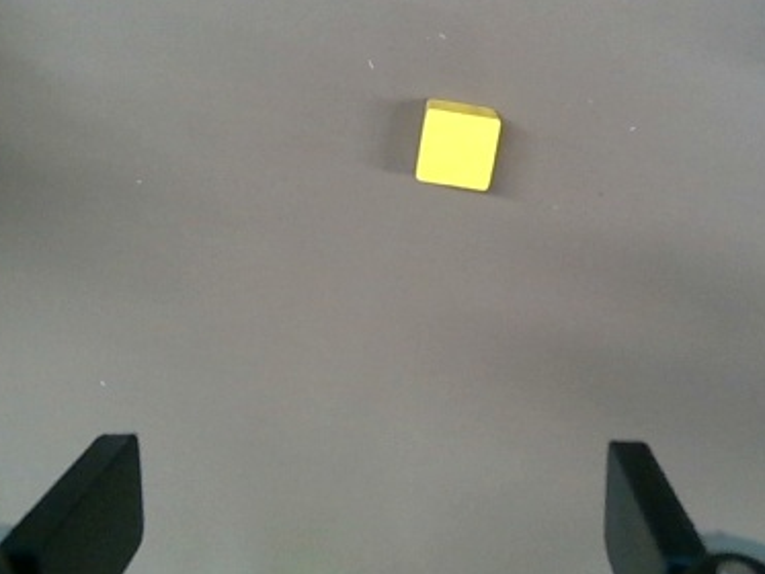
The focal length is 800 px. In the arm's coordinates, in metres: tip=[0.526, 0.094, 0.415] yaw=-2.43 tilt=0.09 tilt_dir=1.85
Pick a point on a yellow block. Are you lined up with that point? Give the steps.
Yellow block: at (458, 142)
Spot straight below the gripper: (432, 151)
Gap right in the image ≈ 0.017 m
Gap up in the image ≈ 0.005 m
Image right, in the arm's axes = (cos(yaw), sin(yaw)) = (cos(-2.43), sin(-2.43)) = (-0.757, -0.653)
Image up, in the arm's axes = (-sin(yaw), cos(yaw)) = (0.653, -0.757)
Move = gap right × image right + gap up × image up = 0.017 × (-0.757, -0.653) + 0.005 × (0.653, -0.757) = (-0.010, -0.015) m
Target = tip + move = (0.526, 0.094) + (-0.010, -0.015) = (0.516, 0.079) m
Distance to move = √((-0.010)² + (-0.015)²) = 0.018 m
Lined up (within 0.02 m)? 0.018 < 0.02, so yes
